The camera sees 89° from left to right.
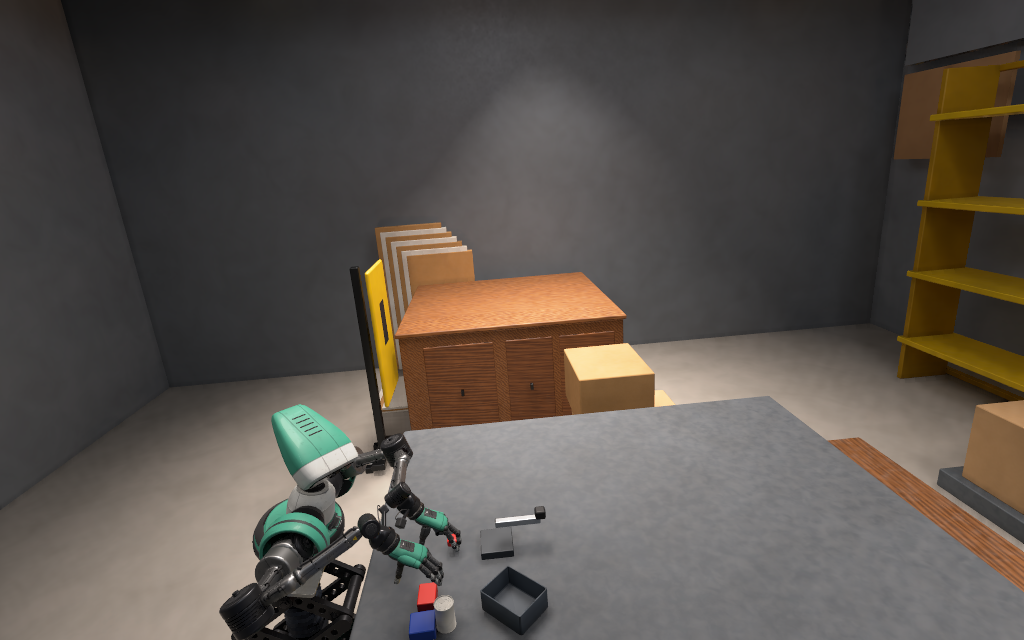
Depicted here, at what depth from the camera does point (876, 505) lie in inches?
79.78

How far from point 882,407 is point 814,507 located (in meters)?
2.90

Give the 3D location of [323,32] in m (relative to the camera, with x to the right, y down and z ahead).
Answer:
(-1.805, -2.753, 4.971)

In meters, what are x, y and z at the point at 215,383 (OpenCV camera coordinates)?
(-3.349, 0.717, 5.865)

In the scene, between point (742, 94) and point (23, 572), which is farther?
point (742, 94)

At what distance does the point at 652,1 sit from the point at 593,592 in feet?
17.64

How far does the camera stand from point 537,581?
70.05 inches

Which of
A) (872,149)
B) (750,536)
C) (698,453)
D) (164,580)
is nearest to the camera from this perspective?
(750,536)

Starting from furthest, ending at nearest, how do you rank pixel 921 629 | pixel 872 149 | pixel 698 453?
1. pixel 872 149
2. pixel 698 453
3. pixel 921 629

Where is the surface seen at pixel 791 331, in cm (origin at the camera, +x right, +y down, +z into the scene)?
(331.8, 13.7, 616.3)

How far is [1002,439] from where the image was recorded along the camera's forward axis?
2.88m

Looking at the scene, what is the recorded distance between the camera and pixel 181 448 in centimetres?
444.9

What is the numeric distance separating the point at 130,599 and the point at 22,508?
5.653ft

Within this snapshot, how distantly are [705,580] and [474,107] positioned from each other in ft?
15.59

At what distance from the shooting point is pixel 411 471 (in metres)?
2.49

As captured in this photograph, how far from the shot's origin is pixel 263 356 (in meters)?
5.82

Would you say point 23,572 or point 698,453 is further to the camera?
point 23,572

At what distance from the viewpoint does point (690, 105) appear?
5399mm

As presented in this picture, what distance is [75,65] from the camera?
4857 millimetres

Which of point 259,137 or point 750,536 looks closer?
point 750,536

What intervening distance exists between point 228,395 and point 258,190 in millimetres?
2174

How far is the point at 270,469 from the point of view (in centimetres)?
402.0

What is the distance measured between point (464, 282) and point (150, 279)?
3333mm
